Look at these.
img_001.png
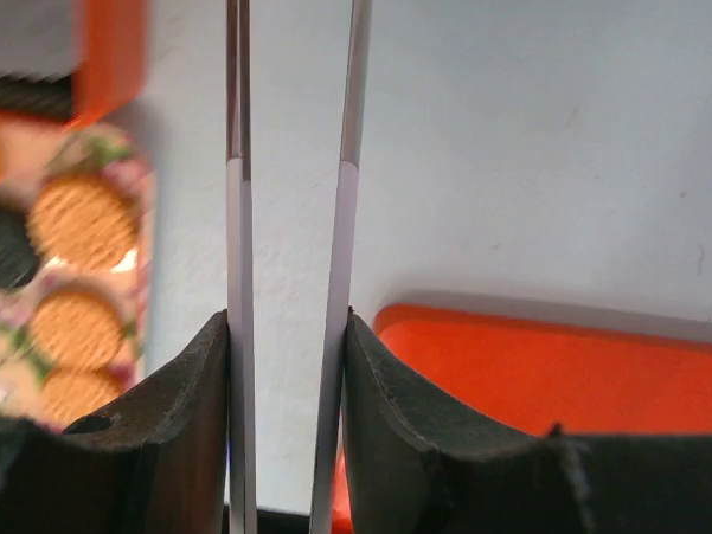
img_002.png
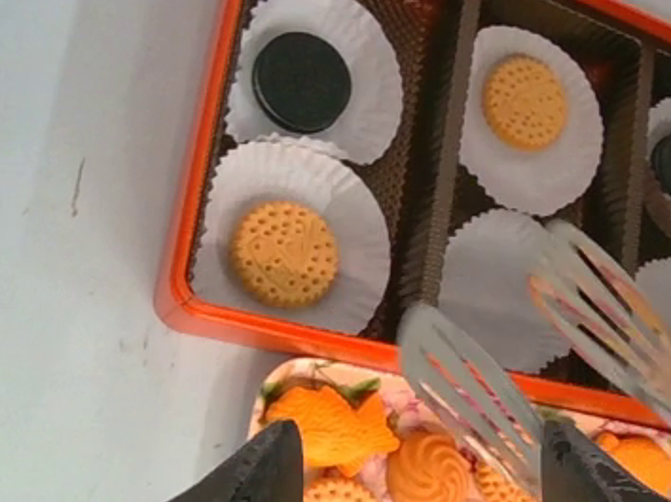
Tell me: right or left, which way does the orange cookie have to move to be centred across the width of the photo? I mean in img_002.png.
left
